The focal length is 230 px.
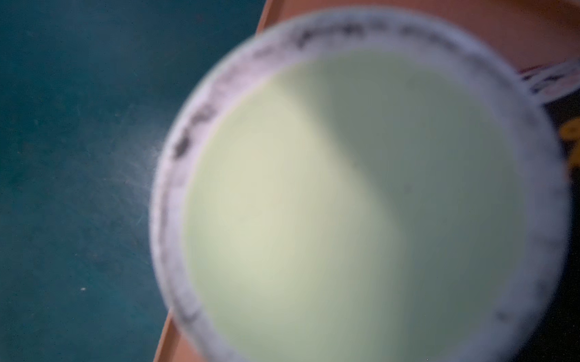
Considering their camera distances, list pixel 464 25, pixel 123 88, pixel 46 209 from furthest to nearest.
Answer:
pixel 46 209 → pixel 123 88 → pixel 464 25

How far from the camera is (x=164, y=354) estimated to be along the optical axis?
0.553 feet

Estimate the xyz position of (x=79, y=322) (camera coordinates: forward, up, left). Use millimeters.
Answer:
(172, -91, 145)

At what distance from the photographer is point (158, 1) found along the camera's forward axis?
12.3cm

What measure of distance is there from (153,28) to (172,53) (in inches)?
0.63

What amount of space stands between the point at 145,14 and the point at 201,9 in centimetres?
3.3

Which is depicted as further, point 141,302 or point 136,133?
point 141,302

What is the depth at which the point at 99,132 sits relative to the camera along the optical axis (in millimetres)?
141

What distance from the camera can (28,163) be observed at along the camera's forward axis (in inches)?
5.86

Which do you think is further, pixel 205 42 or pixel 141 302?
pixel 141 302

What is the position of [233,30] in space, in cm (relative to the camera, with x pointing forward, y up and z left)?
(12.3, 7.9, 3.1)

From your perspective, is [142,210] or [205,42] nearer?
[205,42]

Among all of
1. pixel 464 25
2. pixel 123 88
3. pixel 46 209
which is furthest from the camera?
pixel 46 209

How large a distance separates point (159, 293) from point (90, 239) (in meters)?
0.055

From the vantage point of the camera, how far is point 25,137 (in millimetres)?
145

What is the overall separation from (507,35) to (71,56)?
0.801 feet

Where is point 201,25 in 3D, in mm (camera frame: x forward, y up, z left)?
(124, 82, 50)

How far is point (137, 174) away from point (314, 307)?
140 mm

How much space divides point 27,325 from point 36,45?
17.7cm

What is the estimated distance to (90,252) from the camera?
6.29 inches

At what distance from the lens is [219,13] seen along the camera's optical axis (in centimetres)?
12.2

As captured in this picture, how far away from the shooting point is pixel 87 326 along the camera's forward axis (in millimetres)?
172

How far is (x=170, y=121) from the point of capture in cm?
13.7
